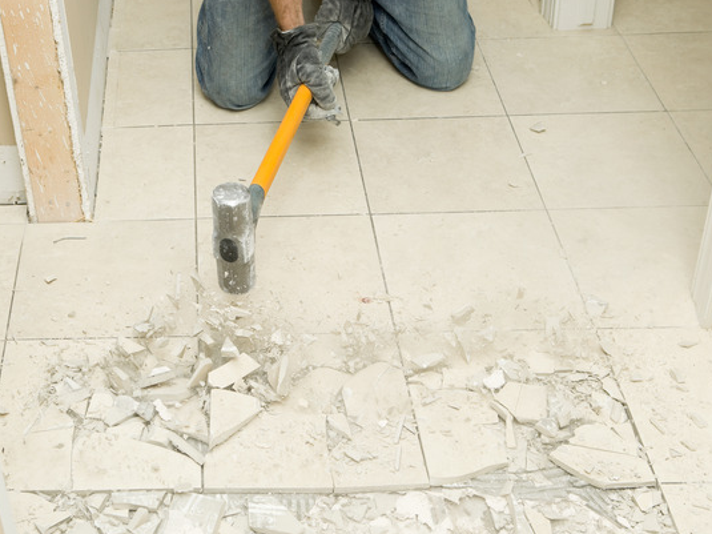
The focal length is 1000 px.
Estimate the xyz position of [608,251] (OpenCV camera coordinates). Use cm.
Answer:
(51, -3, 204)

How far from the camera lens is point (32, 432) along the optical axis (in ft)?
5.27

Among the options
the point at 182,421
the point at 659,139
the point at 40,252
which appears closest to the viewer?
the point at 182,421

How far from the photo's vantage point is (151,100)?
8.11 ft

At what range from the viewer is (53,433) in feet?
5.26

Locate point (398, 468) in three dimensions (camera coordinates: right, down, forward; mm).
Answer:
(67, 315, 1566)

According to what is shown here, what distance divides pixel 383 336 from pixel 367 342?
37 millimetres

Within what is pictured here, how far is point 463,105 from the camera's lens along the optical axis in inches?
98.1

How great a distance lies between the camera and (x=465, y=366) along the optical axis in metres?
1.76

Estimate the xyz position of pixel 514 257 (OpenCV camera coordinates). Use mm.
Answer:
(318, -19, 2010)

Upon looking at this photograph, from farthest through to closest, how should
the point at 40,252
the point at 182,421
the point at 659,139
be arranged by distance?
the point at 659,139 → the point at 40,252 → the point at 182,421

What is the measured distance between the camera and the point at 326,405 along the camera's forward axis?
1.68 meters

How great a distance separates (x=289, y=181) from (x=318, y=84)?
9.6 inches

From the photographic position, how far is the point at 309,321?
6.02ft

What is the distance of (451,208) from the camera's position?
214cm

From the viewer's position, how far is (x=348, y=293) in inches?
75.1

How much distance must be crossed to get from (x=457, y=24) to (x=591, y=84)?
1.26 ft

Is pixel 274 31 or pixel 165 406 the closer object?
pixel 165 406

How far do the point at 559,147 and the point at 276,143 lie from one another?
747 mm

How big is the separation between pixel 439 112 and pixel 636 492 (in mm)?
1191

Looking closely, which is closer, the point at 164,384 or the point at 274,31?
the point at 164,384

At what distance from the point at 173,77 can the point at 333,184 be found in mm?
628
